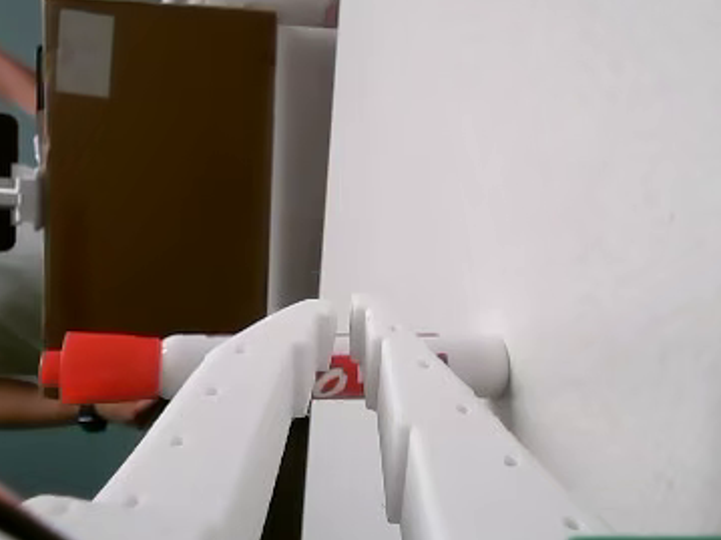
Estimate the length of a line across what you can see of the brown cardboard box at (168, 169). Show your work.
True span ~ 21.5 cm
Opposite edges: (47, 169), (270, 169)
Span in pixels = 270 - 47 = 223 px
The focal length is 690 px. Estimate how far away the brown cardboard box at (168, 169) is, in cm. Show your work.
Depth = focal length * true span / span in pixels = 690 * 21.5 / 223 = 66.5 cm
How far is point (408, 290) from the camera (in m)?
0.266
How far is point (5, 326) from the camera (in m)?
1.061
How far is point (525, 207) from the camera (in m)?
0.183
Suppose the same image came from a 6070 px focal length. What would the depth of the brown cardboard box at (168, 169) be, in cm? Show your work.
Depth = focal length * true span / span in pixels = 6070 * 21.5 / 223 = 585.2 cm
